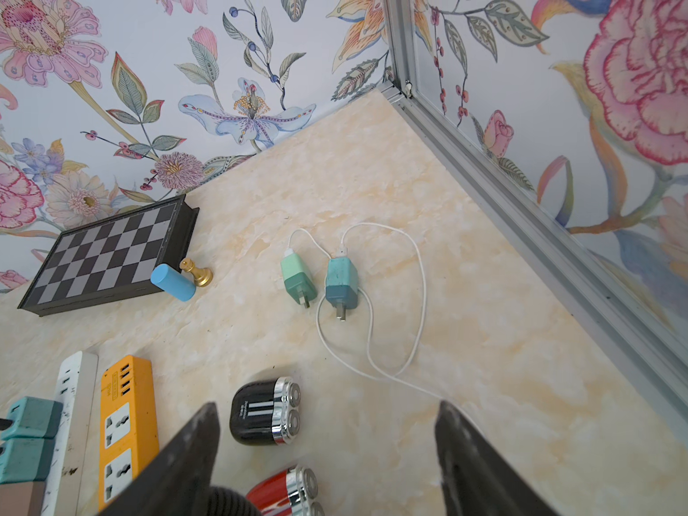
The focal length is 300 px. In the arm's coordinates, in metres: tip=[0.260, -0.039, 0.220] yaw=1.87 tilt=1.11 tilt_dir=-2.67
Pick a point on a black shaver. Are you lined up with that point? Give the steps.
Black shaver: at (264, 419)
Spot straight below the gripper: (408, 461)
Gap right in the picture ≈ -0.128 m
Gap up in the picture ≈ 0.031 m
Picture right, in the arm's axes = (cos(yaw), sin(yaw)) = (cos(1.87), sin(1.87)) = (-0.295, 0.956)
Picture up, in the arm's axes = (-sin(yaw), cos(yaw)) = (-0.956, -0.295)
Move = gap right × picture right + gap up × picture up = -0.128 × (-0.295, 0.956) + 0.031 × (-0.956, -0.295) = (0.008, -0.132) m
Target = tip + move = (0.260, -0.039) + (0.008, -0.132) = (0.268, -0.171) m
Distance to move = √(0.008² + (-0.132)²) = 0.132 m
Lined up (within 0.02 m)? 0.132 ≥ 0.02, so no
